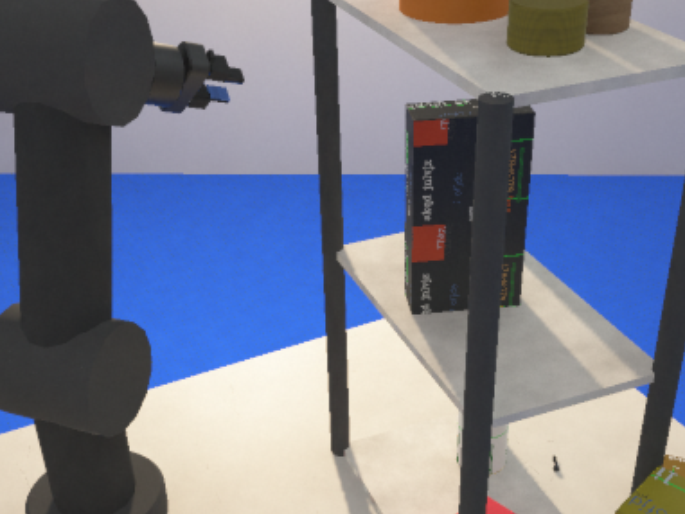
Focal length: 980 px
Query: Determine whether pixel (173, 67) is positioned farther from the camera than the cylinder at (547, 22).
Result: Yep
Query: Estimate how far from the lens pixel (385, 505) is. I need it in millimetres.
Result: 992 millimeters
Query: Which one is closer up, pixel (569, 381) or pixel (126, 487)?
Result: Pixel (569, 381)
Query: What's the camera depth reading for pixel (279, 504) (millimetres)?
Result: 1010 millimeters
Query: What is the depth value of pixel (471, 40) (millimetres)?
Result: 693 millimeters
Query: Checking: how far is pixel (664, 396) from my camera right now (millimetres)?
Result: 765 millimeters
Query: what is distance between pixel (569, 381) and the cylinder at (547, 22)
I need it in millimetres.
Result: 276 millimeters
